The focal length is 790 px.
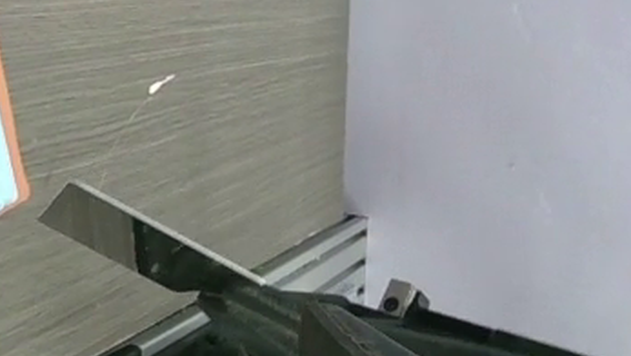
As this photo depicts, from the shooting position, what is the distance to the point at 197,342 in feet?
1.704

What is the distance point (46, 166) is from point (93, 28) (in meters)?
0.080

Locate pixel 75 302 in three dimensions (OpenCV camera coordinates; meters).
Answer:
(-0.132, 0.069, 0.418)

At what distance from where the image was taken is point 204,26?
50.7 cm

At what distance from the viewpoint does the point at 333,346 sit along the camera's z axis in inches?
5.04

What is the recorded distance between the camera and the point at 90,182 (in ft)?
1.376

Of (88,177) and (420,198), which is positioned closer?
(88,177)

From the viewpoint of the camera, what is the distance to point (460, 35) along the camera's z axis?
2.374 ft

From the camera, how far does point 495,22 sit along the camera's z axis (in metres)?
0.712

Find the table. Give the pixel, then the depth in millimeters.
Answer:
[148,155], 466 millimeters

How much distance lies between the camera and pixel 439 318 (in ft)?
0.961

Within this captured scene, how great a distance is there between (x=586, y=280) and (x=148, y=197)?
42.3 centimetres

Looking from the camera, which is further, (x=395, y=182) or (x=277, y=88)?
(x=395, y=182)

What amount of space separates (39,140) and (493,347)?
0.791 ft

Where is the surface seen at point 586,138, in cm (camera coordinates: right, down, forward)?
(21.3, -3.0, 70.5)

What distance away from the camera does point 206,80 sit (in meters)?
0.517

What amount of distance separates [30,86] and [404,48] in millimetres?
437

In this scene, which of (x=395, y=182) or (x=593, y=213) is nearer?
(x=593, y=213)
